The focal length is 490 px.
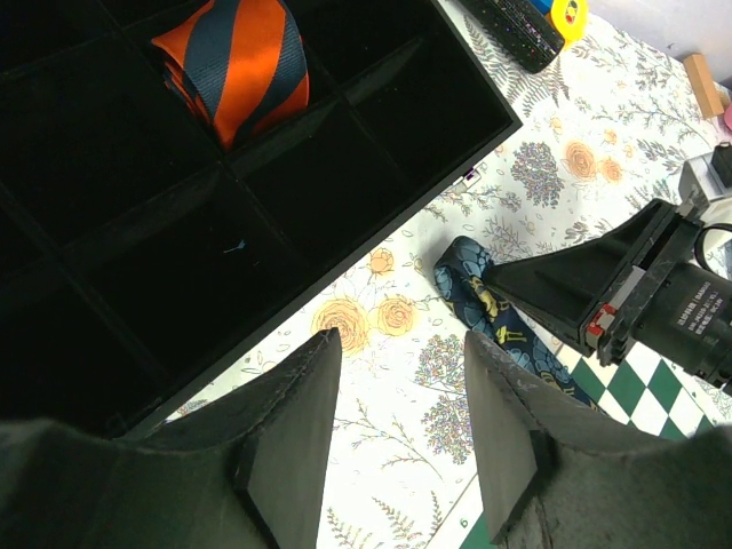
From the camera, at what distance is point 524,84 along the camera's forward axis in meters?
0.438

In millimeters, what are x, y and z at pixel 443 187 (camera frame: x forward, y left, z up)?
(286, -46, 51)

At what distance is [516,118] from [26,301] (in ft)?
0.942

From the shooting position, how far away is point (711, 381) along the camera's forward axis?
25.5 cm

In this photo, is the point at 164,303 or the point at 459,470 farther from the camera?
the point at 459,470

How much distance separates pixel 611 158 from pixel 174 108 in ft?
1.315

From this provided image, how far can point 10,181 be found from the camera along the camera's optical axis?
246 millimetres

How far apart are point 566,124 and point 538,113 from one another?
0.114ft

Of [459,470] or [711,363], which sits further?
[459,470]

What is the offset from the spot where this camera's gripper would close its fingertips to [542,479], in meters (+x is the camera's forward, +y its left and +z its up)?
(-0.084, -0.014, -0.008)

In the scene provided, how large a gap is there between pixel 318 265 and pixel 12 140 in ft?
0.499

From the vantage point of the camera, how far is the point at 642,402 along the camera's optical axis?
41.6 centimetres

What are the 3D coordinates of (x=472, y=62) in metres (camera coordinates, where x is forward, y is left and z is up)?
(0.314, -0.070, 0.138)

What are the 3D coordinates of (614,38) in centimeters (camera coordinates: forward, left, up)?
(50.9, -26.9, 25.5)

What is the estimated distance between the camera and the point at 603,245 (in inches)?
11.71

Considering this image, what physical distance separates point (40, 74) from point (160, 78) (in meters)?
0.050

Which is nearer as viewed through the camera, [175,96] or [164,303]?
[175,96]

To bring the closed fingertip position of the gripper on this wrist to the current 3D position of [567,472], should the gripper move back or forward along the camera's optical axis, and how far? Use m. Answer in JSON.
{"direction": "back", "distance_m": 0.094}

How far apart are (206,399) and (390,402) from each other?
0.378 ft

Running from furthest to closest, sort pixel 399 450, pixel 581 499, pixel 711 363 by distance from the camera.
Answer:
1. pixel 399 450
2. pixel 711 363
3. pixel 581 499

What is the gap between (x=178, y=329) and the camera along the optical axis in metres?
0.276

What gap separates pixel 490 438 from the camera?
0.348ft

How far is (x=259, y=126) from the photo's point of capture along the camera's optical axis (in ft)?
0.908

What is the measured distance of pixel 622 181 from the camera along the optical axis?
0.467 metres

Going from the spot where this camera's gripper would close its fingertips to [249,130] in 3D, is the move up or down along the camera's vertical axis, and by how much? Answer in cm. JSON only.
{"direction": "up", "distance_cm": 9.8}

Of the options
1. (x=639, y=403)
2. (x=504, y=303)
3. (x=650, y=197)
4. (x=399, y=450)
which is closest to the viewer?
(x=399, y=450)

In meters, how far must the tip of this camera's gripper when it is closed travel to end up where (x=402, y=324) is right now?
0.194
